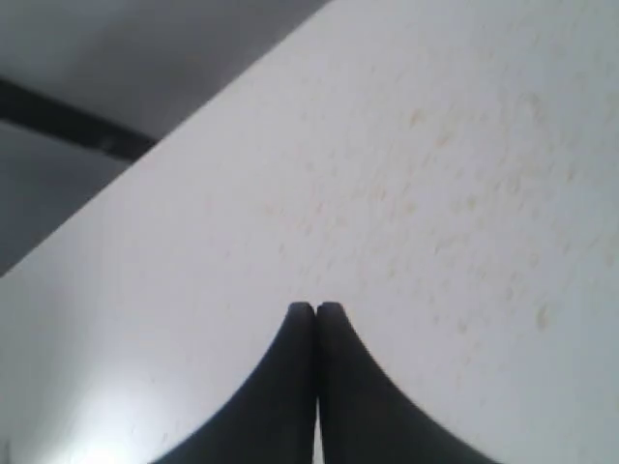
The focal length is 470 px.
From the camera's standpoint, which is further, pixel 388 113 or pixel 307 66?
pixel 307 66

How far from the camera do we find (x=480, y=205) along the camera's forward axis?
0.994 ft

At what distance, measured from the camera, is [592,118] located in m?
0.277

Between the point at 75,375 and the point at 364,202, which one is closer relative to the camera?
the point at 364,202

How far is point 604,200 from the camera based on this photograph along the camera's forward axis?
26.4cm

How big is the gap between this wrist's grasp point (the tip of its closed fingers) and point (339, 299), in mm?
232

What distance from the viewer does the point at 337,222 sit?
14.35 inches

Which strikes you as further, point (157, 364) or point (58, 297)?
point (58, 297)

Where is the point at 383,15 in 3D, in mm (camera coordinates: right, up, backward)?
(61, 157, -386)

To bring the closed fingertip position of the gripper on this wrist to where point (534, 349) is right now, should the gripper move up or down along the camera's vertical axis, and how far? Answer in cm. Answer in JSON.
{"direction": "down", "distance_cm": 4.5}

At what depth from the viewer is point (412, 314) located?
31.3 cm

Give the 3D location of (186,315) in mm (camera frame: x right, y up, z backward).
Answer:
(-112, -97, -439)

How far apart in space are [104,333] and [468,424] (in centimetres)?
38.0

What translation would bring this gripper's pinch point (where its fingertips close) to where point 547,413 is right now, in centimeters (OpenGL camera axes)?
(12.6, -7.6, -13.7)

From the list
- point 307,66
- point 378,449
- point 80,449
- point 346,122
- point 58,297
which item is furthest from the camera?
point 58,297

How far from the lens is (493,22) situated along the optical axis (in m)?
0.327

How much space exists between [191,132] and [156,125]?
600 millimetres

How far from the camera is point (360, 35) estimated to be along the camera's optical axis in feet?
1.294

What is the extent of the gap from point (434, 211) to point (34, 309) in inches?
20.78

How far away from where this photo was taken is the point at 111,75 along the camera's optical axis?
90.8 centimetres

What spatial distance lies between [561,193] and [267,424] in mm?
262

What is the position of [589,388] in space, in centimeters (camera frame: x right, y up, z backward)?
(14.5, -9.2, -24.9)

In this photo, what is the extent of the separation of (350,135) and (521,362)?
0.199m

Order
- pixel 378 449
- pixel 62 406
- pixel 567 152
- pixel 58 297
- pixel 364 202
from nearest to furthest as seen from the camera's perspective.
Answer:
pixel 378 449 → pixel 567 152 → pixel 364 202 → pixel 62 406 → pixel 58 297

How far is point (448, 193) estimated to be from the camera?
0.317 metres

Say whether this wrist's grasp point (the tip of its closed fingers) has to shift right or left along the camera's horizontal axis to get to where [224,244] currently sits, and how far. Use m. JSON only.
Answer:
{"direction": "left", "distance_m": 0.077}

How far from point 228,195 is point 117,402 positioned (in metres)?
0.228
